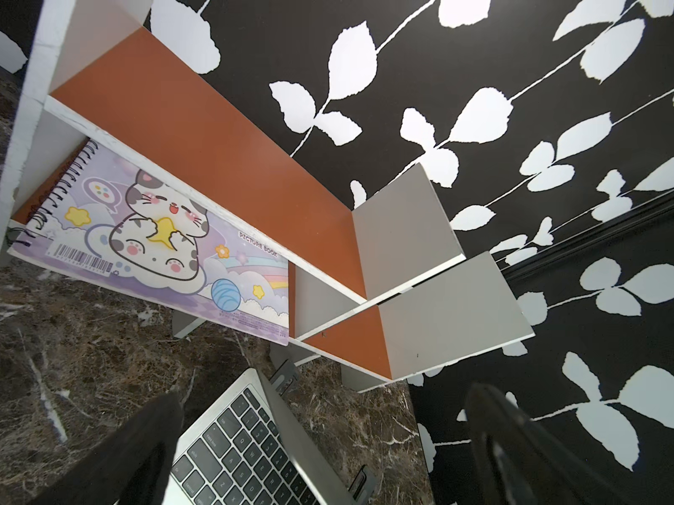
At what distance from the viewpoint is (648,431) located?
58.2 cm

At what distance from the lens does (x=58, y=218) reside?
226 mm

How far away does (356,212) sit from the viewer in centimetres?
41.7

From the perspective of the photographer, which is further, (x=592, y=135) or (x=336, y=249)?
(x=592, y=135)

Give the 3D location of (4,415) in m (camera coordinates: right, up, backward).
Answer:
(-0.300, -0.138, -0.236)

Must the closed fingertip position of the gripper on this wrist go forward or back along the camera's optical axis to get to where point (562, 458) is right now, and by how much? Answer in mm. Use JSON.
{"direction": "back", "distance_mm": 27}

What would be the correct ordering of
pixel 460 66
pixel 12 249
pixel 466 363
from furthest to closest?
1. pixel 466 363
2. pixel 460 66
3. pixel 12 249

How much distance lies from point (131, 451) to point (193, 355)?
37.0 cm

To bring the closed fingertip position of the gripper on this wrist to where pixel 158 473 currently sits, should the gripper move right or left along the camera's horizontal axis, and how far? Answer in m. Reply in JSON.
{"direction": "left", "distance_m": 0.046}

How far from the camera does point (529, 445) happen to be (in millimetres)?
73

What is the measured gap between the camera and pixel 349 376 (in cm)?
59.9

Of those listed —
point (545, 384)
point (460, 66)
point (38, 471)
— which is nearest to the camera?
point (38, 471)

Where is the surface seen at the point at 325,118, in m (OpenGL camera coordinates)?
(-0.022, 0.220, -0.491)

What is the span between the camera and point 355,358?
48.2 centimetres

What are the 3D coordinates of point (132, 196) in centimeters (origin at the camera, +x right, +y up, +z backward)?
(-22.3, 5.7, -29.0)

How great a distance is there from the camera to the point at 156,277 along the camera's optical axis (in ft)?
0.892

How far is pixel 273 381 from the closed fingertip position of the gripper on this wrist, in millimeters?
293

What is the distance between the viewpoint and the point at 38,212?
21.7cm

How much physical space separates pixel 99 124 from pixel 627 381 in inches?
36.26

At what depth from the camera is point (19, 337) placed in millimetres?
264

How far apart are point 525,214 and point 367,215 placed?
0.501 meters

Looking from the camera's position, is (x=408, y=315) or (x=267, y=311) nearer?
(x=267, y=311)

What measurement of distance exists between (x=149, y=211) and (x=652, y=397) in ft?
2.985

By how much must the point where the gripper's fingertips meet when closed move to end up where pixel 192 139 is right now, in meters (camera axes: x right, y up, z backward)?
(-0.115, 0.137, -0.132)

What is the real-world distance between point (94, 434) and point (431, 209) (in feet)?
1.382

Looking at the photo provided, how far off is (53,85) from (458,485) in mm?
963
